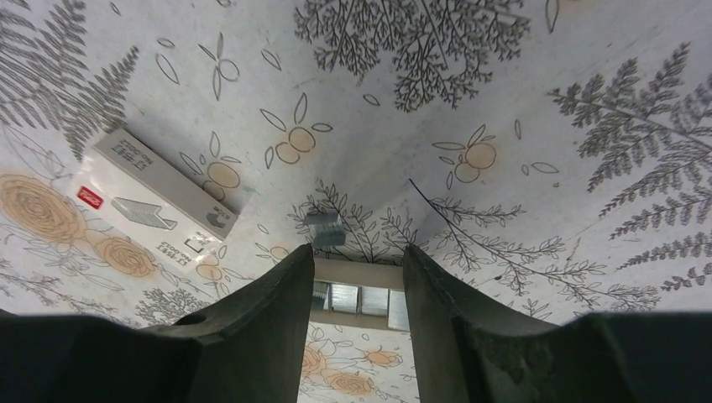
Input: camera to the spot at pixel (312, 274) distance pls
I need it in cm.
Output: 14.2 centimeters
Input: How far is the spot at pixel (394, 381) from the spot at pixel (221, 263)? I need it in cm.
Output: 12.6 centimeters
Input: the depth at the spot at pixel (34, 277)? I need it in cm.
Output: 19.9 centimeters
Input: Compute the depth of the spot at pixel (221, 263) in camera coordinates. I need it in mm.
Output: 171 millimeters
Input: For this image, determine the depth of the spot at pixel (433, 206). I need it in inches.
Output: 5.4 inches
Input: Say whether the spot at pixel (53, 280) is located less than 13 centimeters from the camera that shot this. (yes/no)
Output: no
